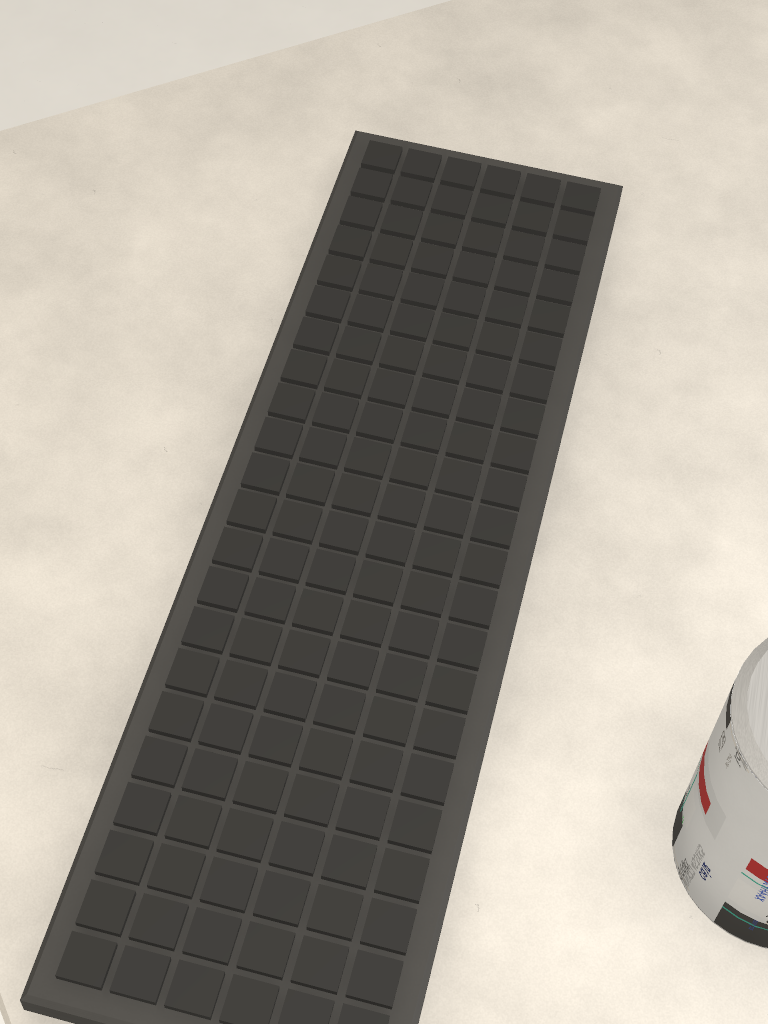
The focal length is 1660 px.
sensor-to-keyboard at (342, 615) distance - 640 mm
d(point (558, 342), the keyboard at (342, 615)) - 165 mm
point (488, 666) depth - 630 mm
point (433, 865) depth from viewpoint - 584 mm
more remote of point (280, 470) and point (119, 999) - Point (280, 470)
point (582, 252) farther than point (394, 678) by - 126 mm
